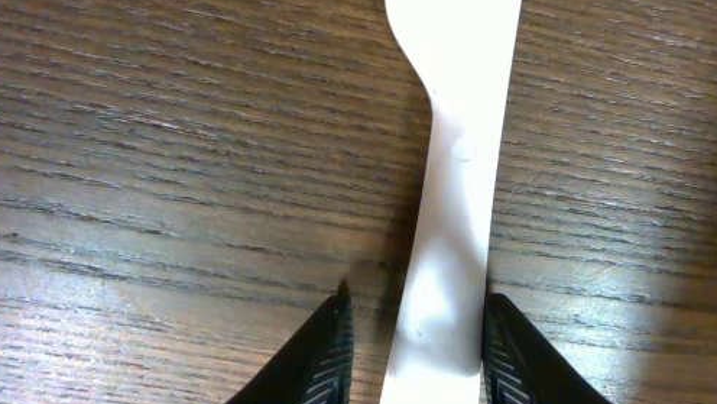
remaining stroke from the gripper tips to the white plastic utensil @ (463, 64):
1.1 centimeters
